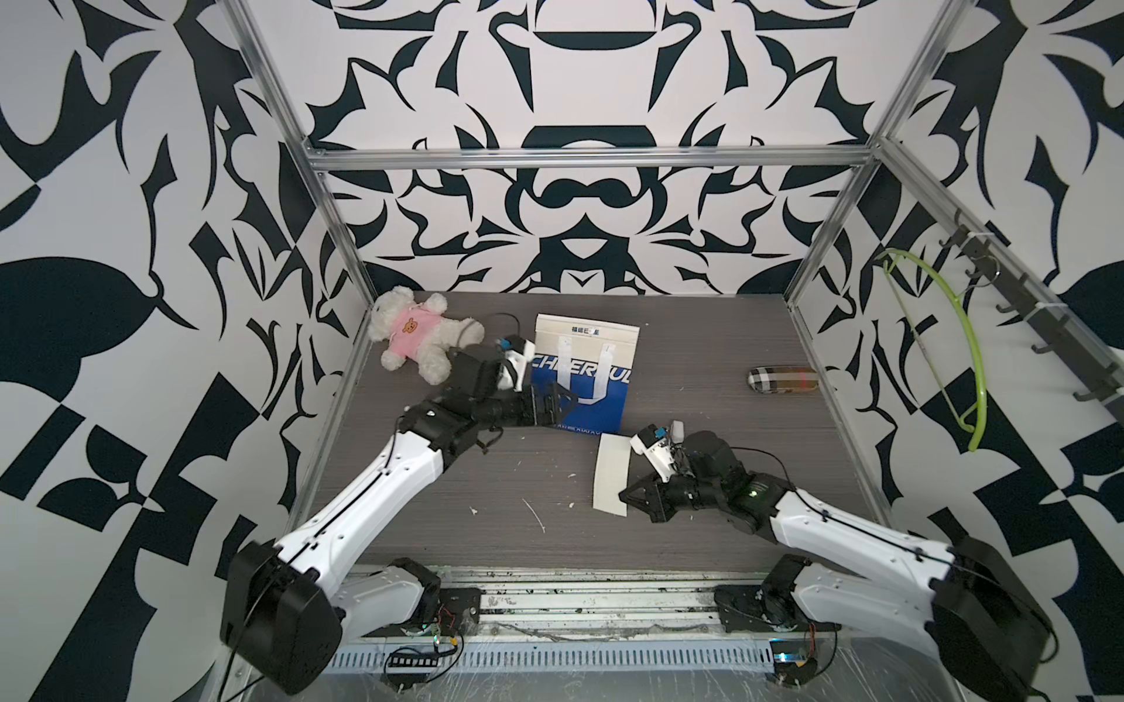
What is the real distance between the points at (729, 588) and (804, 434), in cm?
44.5
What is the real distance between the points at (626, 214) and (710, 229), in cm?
22.5
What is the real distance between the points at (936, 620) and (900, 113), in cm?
88.9
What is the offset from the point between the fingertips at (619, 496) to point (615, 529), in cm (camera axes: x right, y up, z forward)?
-0.1, -8.2, 5.6
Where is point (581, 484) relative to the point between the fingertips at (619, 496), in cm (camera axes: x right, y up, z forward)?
-6.3, -1.5, 11.6
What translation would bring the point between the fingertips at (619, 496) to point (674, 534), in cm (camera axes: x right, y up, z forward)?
10.9, -8.8, 4.8
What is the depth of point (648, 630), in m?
0.736
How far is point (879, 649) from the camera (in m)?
0.719
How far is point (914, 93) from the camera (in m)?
0.835
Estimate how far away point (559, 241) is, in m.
1.137
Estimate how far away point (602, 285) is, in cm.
124.9
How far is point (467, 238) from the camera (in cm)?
112.4
